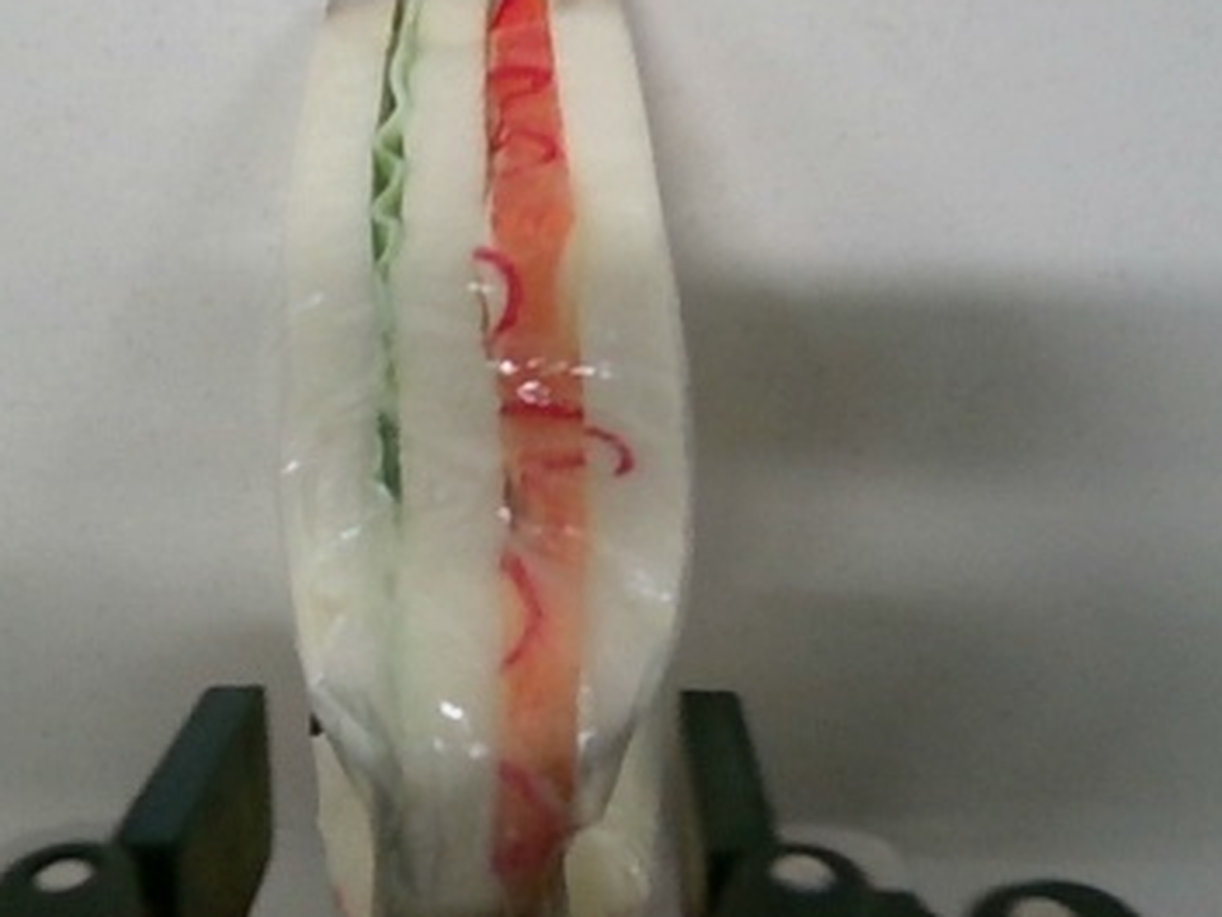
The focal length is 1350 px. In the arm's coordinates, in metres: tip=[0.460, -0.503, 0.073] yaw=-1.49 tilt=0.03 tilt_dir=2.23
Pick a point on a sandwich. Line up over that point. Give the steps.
Sandwich: at (491, 512)
Going straight down, the gripper lands at: (479, 751)
Offset right in the picture: about 0.003 m
Offset up in the picture: about 0.033 m
Picture right, in the arm's axes = (cos(yaw), sin(yaw)) = (cos(-1.49), sin(-1.49)) = (0.081, -0.997)
Picture up, in the arm's axes = (-sin(yaw), cos(yaw)) = (0.997, 0.081)
Move = offset right * picture right + offset up * picture up = 0.003 * (0.081, -0.997) + 0.033 * (0.997, 0.081) = (0.033, 0.000) m
Target = tip + move = (0.460, -0.503) + (0.033, 0.000) = (0.493, -0.503) m
Distance to move = sqrt(0.033^2 + 0.000^2) = 0.033 m
Lined up before the move (within 0.02 m)? 0.033 >= 0.02, so no
